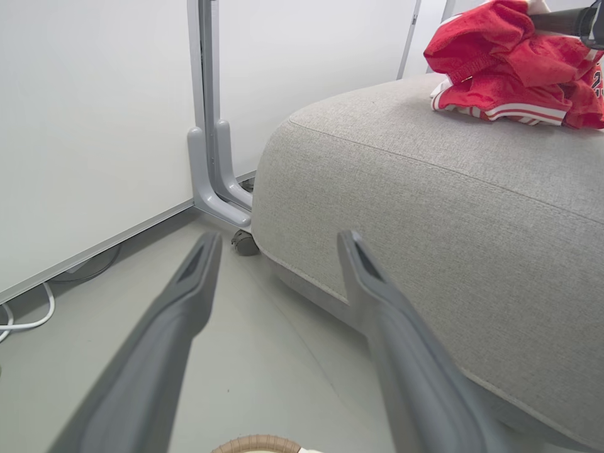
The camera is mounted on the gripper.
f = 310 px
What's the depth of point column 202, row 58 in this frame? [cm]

58.8 cm

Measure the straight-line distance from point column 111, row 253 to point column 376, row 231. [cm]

57.0 cm

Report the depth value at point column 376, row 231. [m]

0.367 m

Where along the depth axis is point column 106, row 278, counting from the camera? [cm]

59.1 cm

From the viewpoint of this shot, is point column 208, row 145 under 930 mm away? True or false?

True

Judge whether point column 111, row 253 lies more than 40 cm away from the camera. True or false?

True

